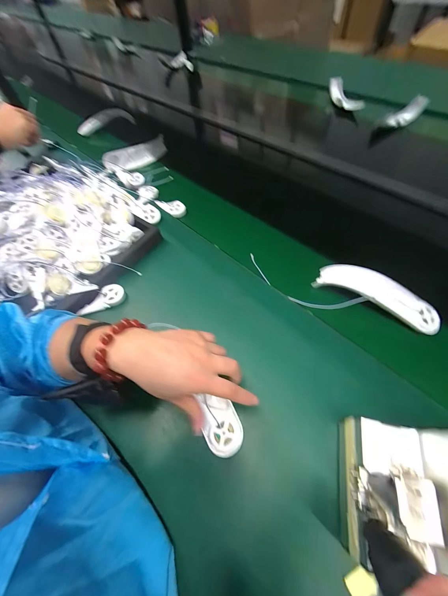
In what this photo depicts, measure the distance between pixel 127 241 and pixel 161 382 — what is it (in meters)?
0.347

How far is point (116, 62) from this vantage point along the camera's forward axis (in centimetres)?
162.5

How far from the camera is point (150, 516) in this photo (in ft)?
0.917

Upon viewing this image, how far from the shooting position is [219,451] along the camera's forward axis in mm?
308

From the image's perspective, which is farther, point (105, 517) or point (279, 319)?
point (279, 319)

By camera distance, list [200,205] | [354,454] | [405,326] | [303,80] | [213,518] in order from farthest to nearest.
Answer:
[303,80] → [200,205] → [405,326] → [213,518] → [354,454]

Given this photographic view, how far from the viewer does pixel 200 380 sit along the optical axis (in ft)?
0.895

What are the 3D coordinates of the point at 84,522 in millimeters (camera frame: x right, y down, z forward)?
(-130, 210, 223)

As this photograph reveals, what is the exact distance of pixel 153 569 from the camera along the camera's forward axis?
0.240m

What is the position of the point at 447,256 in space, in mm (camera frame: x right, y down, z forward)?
(890, -165, 950)

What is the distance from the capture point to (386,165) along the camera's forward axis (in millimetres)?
789

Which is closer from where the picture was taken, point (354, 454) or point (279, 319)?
point (354, 454)

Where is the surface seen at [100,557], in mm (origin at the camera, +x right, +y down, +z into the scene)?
(-110, 233, 214)

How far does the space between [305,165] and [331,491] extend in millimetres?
779

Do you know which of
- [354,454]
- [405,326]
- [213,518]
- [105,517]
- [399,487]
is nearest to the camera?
[399,487]

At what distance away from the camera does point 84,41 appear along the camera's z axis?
1871 mm

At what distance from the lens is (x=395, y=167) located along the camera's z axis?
77.2cm

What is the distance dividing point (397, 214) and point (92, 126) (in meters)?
1.208

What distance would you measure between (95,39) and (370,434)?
9.475ft

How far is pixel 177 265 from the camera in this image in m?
0.507

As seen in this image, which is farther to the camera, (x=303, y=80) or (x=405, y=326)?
(x=303, y=80)

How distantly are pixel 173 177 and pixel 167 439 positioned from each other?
647 mm

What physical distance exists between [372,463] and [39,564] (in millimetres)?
292
